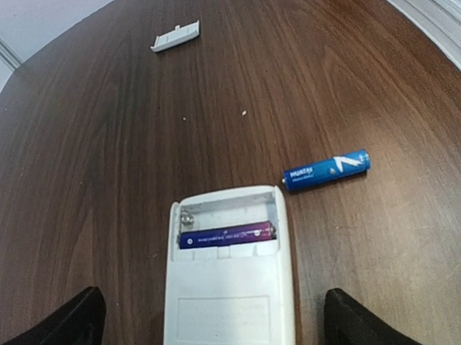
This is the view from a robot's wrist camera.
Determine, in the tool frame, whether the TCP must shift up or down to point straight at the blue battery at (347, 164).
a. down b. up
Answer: b. up
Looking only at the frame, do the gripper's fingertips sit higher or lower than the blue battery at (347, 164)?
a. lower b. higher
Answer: a. lower
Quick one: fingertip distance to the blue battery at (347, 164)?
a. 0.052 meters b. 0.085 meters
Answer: b. 0.085 meters
